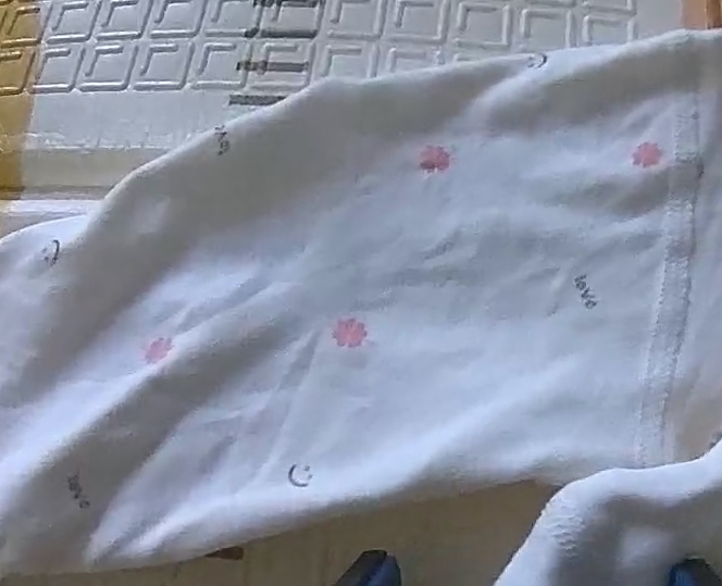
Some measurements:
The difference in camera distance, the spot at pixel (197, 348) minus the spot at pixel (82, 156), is -30 mm.
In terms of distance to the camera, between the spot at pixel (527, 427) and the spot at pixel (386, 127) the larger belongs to the spot at pixel (386, 127).
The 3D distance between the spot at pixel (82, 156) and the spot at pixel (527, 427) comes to 137 mm.
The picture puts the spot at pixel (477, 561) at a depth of 170 mm.
